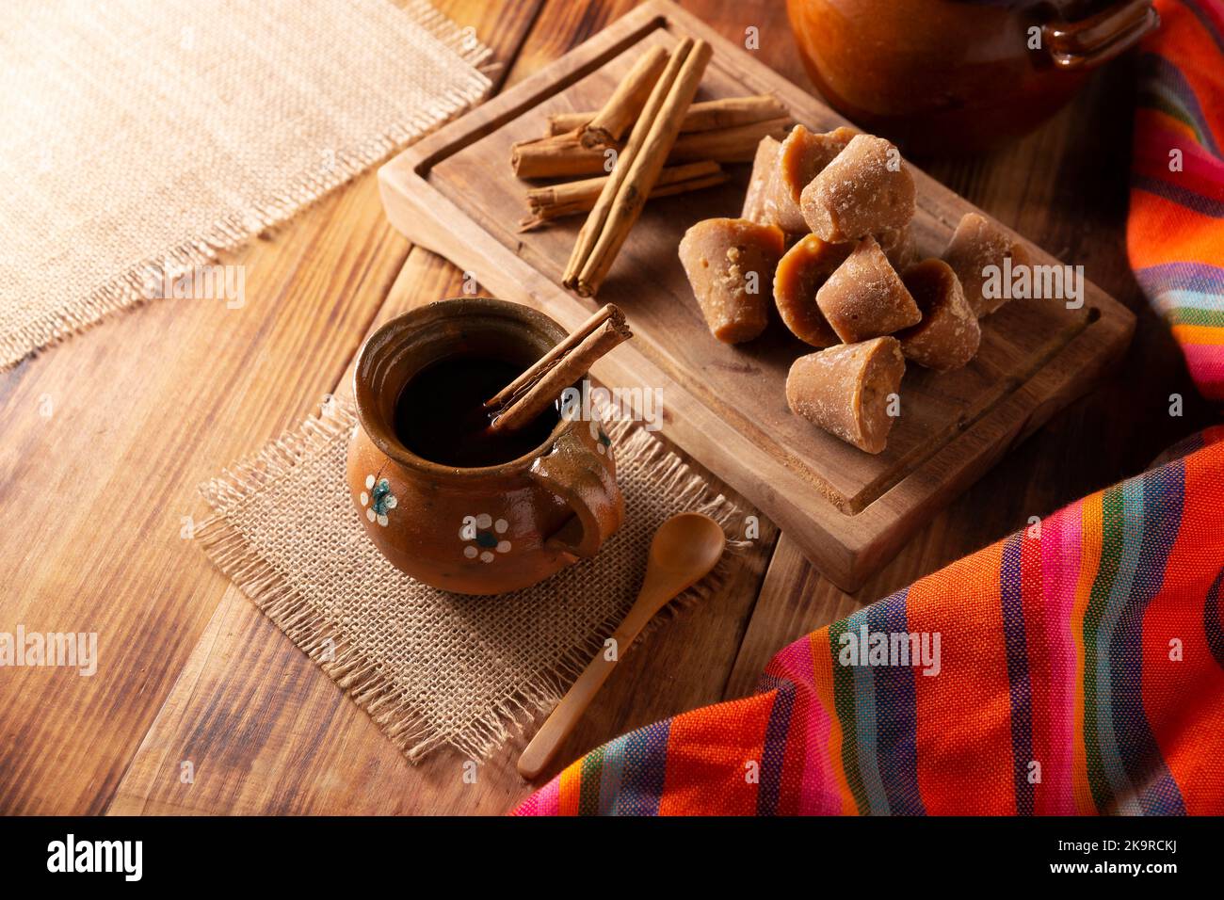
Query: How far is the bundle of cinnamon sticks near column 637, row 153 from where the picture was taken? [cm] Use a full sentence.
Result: The depth of the bundle of cinnamon sticks near column 637, row 153 is 71.4 centimetres.
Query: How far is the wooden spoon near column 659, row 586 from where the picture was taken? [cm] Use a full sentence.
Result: The depth of the wooden spoon near column 659, row 586 is 63.7 centimetres.
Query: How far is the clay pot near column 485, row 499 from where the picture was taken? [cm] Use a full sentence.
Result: The depth of the clay pot near column 485, row 499 is 58.2 centimetres.
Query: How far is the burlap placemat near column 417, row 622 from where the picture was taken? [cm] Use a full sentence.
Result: The depth of the burlap placemat near column 417, row 622 is 63.1 centimetres.
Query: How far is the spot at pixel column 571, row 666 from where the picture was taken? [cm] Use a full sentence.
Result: The depth of the spot at pixel column 571, row 666 is 62.7 centimetres.
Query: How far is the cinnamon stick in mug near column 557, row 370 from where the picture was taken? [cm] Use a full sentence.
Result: The depth of the cinnamon stick in mug near column 557, row 370 is 58.3 centimetres.
